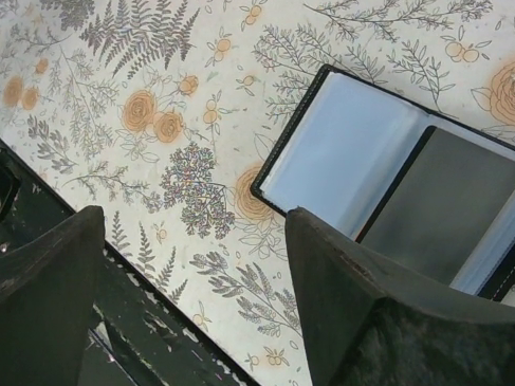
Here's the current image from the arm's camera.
Is there more horizontal room between the grey credit card at (455, 183) and the left edge of the photo than between it and the right edge?
a) yes
b) no
a
A vertical line starts at the photo's centre and slides sideways. To reach a side edge without ever crossing the grey credit card at (455, 183), which way should it slide, left or right?
a) right
b) left
b
Measured horizontally, which side edge of the photo is a shorter distance from the card holder at (362, 153): left or right?
a) left
b) right
b
